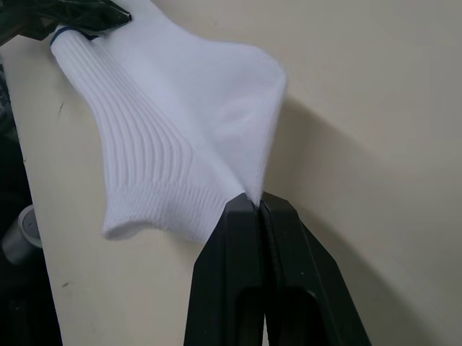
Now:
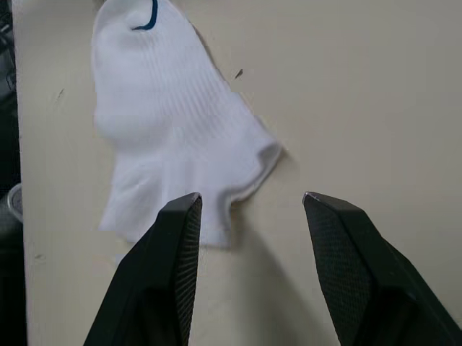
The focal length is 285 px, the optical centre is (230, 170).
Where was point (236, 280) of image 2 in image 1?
hidden
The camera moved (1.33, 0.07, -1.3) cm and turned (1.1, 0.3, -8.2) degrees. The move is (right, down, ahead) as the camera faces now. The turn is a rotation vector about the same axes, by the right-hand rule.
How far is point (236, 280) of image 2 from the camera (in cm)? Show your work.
Same point in image 1: hidden, so can't triangulate
Depth ≈ 11.5 cm
